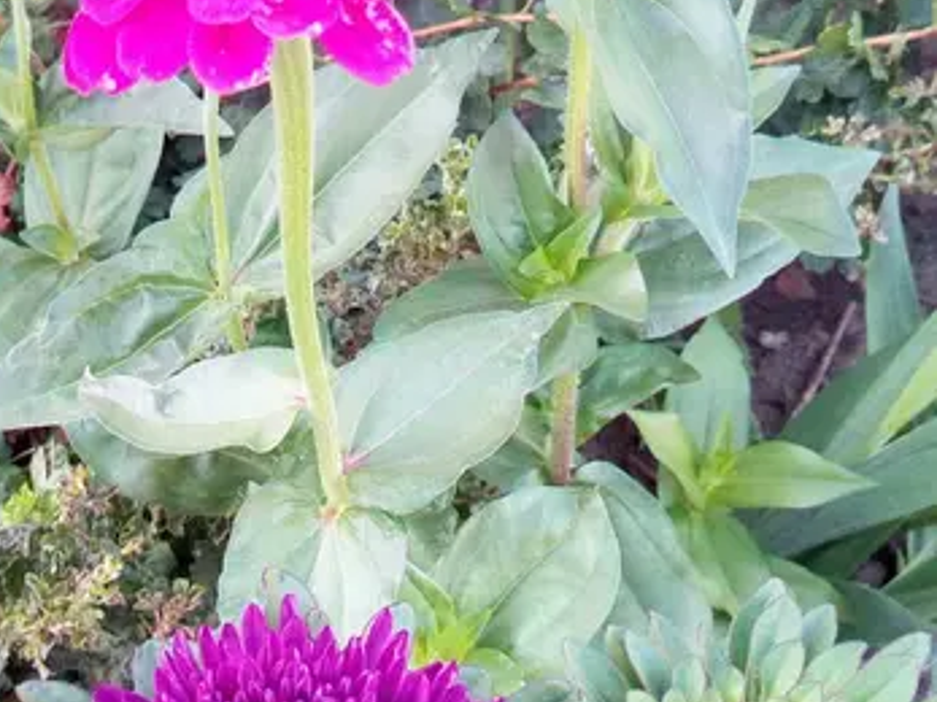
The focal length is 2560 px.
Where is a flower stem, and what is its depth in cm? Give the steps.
Pixel: (303, 255)
Opposite edges: (287, 39), (330, 508)
Span in pixels = sqrt((330 - 287)^2 + (508 - 39)^2) = 471 px
Real span: about 8.1 cm
Distance = focal length * real span / span in pixels = 2560 * 8.1 / 471 = 44.0 cm
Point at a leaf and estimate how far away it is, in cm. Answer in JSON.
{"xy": [676, 71], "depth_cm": 48.7}
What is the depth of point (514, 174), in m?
0.563
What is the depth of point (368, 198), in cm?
53.0
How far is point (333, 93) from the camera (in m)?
0.550
